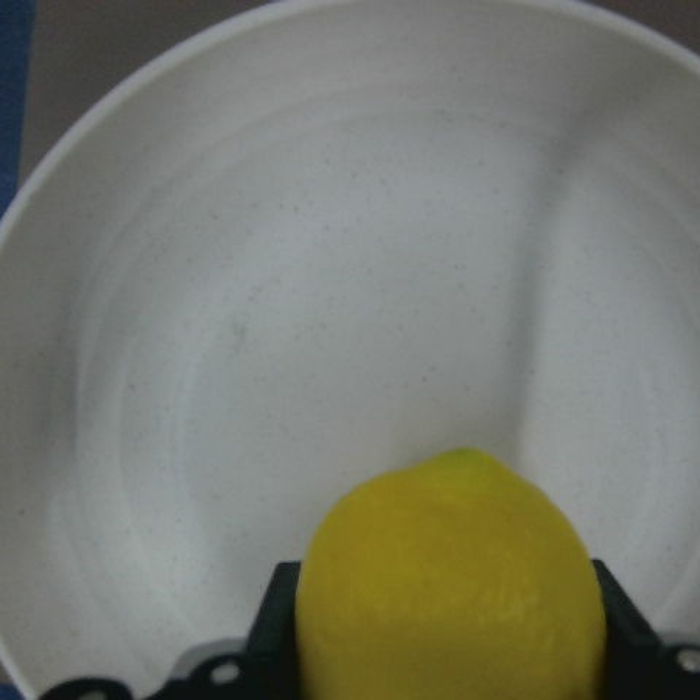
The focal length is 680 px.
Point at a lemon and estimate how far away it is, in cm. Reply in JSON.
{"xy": [448, 586], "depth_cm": 11.8}
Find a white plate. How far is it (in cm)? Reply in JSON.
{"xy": [358, 239], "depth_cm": 15.3}
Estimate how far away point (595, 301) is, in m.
0.154
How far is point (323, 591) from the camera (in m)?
0.127
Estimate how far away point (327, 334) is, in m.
0.157
